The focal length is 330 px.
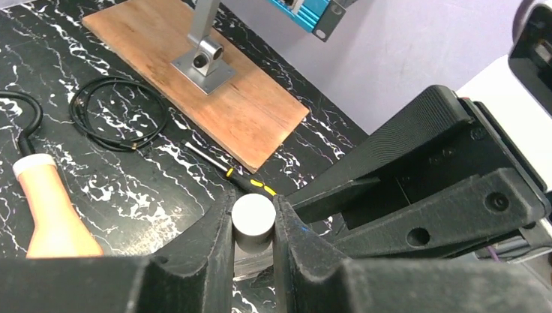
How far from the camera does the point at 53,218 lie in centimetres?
39.1

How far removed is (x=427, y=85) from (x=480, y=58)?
97mm

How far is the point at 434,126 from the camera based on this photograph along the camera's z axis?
0.489ft

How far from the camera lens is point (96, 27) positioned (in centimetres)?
60.1

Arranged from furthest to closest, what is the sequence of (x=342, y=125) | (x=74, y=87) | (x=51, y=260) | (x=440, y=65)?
(x=342, y=125) > (x=440, y=65) > (x=74, y=87) > (x=51, y=260)

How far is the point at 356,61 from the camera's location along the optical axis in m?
0.705

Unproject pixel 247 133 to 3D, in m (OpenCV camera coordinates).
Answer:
(-0.057, -0.045, 0.631)

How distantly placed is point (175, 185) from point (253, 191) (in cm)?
13.4

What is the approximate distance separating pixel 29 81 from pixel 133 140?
0.191 metres

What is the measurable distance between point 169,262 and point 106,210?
0.456 meters

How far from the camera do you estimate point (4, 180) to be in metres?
0.422

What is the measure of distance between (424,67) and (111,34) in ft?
1.990

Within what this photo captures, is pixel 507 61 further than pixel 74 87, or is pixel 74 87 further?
pixel 74 87

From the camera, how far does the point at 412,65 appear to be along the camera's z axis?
0.646 meters

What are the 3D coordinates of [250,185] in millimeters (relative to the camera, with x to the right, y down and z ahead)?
(-45, 51, 565)

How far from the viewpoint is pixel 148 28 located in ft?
2.143

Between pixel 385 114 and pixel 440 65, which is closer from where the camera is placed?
pixel 440 65

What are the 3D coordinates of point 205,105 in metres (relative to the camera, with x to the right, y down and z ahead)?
(-0.136, -0.098, 0.621)

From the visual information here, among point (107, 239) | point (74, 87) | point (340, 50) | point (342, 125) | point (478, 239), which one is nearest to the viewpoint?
point (478, 239)

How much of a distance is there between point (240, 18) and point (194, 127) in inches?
14.45

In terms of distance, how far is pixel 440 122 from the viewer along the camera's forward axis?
0.484 ft

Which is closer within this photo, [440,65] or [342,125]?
[440,65]

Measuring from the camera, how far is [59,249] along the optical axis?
37.7cm
